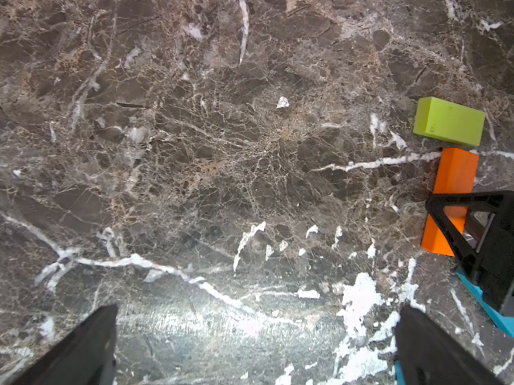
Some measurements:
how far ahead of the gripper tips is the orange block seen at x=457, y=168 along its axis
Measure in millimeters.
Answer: 165 mm ahead.
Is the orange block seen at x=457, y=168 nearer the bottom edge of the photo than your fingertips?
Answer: No.
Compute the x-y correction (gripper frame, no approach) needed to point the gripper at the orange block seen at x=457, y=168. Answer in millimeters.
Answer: You'd move 176 mm to the right and 36 mm down.
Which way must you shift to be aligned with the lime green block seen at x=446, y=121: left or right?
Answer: Confirmed: right.
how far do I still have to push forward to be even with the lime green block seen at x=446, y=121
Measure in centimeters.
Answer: 17.9 cm forward.
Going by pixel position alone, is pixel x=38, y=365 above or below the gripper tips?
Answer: In the photo, pixel x=38, y=365 is below the gripper tips.
